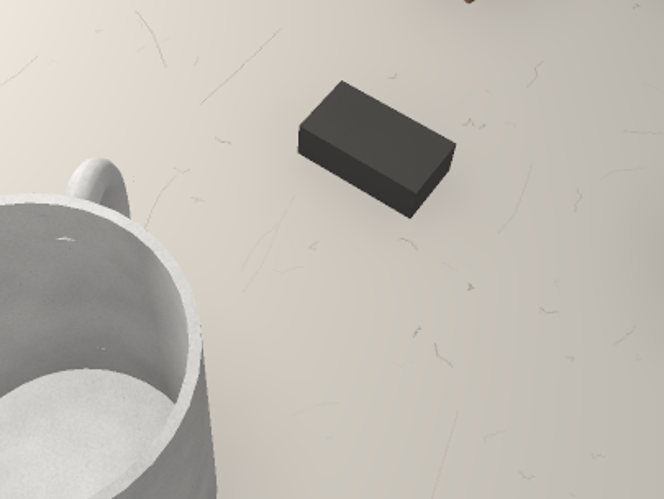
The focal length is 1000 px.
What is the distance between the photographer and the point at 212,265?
362 millimetres

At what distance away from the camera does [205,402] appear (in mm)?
253

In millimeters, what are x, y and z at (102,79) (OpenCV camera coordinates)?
(-94, -70, 406)

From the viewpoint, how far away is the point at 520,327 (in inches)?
14.04

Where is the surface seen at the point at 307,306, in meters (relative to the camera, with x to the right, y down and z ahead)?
(-0.009, 0.020, 0.356)

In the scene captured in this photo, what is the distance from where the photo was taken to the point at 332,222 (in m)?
0.375

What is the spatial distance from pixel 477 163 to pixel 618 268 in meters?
0.067

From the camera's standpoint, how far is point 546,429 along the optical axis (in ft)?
1.104

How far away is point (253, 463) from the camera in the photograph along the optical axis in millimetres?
323

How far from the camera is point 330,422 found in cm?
33.3

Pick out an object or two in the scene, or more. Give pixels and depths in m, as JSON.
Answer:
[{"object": "mug", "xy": [28, 406], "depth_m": 0.324}, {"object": "block", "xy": [376, 148], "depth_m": 0.374}]

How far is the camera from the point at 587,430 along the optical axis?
337 millimetres
